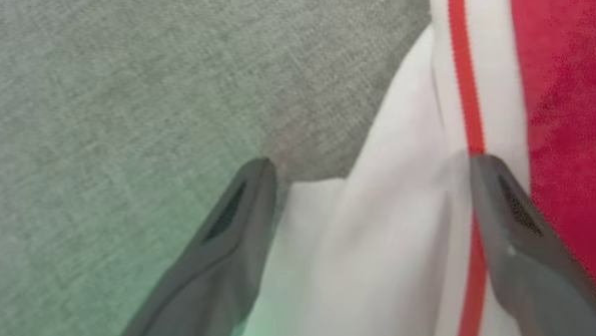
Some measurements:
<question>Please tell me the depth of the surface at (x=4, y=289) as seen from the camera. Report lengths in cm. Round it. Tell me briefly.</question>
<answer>Maybe 14 cm.</answer>
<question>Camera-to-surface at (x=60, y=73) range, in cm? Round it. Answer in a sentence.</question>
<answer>It's about 15 cm away.</answer>
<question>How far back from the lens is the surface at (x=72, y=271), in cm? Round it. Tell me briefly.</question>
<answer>Approximately 13 cm.</answer>
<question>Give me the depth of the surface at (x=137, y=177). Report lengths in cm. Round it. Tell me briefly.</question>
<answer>14 cm from the camera.</answer>
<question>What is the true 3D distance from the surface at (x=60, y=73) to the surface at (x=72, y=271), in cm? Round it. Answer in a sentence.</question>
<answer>My estimate is 5 cm.</answer>
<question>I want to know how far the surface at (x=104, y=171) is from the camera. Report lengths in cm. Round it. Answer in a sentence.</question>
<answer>I'd say 14 cm.</answer>
